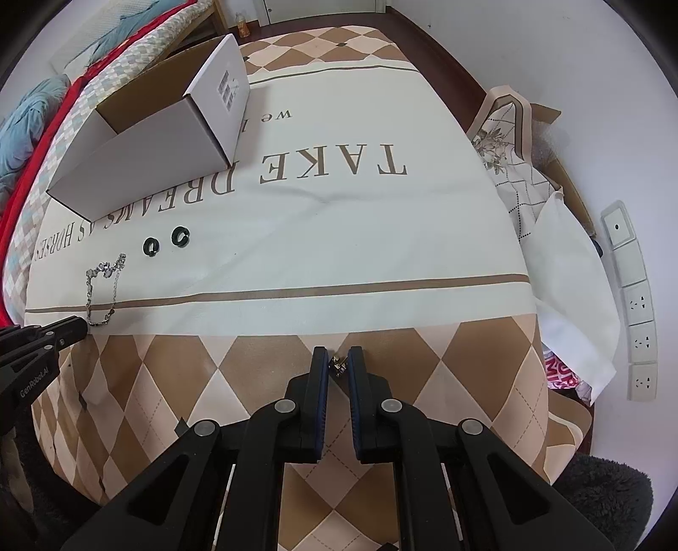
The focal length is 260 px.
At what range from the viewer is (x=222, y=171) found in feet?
0.538

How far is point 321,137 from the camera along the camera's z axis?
165 millimetres

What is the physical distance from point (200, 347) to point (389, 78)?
0.271 metres

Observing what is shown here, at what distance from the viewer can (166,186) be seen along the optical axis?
0.535 ft

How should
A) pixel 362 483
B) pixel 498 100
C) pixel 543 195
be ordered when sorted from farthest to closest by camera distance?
pixel 543 195 → pixel 498 100 → pixel 362 483

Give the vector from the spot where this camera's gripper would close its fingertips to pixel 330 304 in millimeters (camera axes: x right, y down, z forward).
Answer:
(-5, -28, 7)

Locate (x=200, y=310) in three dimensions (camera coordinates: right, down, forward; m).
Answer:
(-0.081, 0.013, 0.140)

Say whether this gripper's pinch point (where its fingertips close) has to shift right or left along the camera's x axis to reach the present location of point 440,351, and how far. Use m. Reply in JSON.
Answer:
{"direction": "right", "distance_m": 0.053}

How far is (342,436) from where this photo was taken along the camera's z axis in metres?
0.118

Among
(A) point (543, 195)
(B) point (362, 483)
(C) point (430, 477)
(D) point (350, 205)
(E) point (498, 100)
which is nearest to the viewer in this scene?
(C) point (430, 477)

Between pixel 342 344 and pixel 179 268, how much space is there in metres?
0.114

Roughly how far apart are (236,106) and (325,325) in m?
0.183

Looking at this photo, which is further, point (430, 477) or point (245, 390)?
point (245, 390)

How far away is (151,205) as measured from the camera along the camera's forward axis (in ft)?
0.541

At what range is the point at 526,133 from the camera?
1.321ft

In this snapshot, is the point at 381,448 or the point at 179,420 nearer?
the point at 381,448

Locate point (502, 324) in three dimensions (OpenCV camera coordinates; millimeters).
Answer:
(94, 20, 127)

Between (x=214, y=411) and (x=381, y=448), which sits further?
(x=214, y=411)

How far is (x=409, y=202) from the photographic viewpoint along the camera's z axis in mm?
148

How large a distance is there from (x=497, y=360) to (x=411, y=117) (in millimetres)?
184

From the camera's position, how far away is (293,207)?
0.496ft

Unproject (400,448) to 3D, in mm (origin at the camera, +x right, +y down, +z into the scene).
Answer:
(18, 45, 62)

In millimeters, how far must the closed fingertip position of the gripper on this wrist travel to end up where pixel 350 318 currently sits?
22

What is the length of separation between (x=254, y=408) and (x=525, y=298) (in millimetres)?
169

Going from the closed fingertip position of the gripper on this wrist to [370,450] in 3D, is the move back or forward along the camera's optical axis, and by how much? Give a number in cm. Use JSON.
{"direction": "back", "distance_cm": 6.3}

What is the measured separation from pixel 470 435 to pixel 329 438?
79mm

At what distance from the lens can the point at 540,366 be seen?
0.387 ft
